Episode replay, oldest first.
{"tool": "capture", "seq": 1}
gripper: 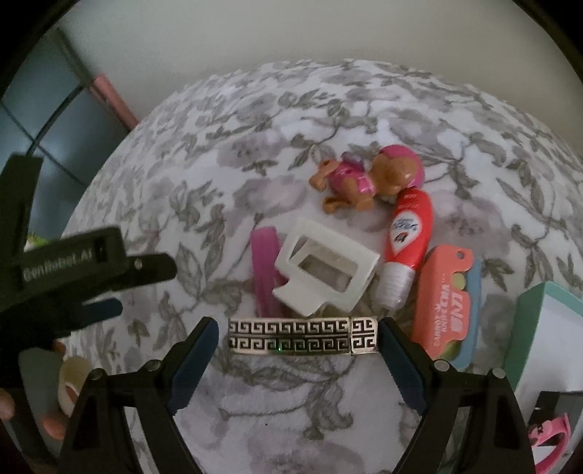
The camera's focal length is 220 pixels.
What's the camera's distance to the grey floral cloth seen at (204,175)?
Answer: 216mm
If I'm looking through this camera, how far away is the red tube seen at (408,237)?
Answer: 115mm
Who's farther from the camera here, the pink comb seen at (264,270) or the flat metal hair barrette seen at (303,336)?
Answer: the pink comb
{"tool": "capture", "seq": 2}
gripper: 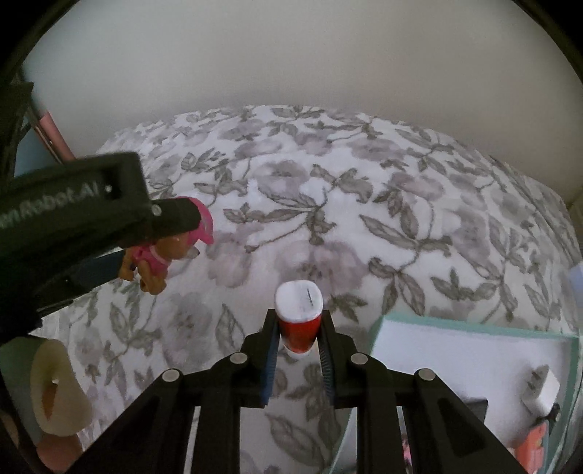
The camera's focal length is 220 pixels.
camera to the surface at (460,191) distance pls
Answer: 212mm
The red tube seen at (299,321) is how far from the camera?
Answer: 90mm
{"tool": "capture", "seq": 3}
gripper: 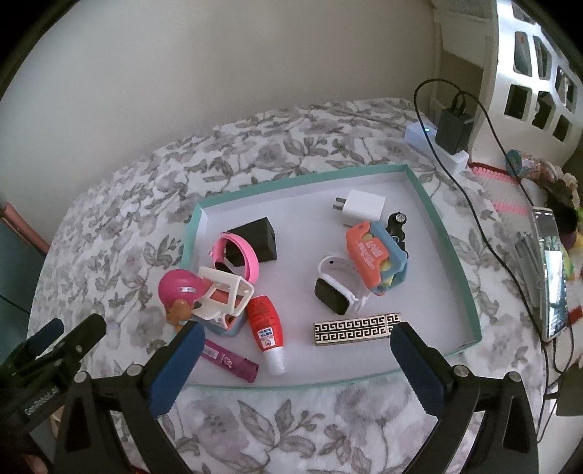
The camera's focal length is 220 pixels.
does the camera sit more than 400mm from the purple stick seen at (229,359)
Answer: nope
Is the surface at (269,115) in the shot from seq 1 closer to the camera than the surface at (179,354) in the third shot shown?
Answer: nope
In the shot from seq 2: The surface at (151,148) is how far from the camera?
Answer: 344mm
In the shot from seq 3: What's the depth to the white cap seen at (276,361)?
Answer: 187mm
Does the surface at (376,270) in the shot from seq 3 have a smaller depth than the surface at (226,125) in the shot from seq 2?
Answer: yep
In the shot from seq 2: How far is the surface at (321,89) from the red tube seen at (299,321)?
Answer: 395mm
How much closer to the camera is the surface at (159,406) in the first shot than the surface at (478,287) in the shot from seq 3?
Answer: 141mm
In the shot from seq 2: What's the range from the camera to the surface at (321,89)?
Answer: 315mm
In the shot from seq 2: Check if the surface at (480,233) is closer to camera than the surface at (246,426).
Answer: nope
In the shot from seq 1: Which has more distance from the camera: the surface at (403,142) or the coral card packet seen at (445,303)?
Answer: the surface at (403,142)
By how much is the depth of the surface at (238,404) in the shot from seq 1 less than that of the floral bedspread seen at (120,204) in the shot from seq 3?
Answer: 287mm
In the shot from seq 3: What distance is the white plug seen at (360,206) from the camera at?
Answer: 232mm
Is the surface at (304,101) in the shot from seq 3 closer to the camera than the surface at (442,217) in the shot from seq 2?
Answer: nope
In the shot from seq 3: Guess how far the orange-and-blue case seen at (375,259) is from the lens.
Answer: 178mm
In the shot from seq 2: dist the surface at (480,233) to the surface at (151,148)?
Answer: 552mm
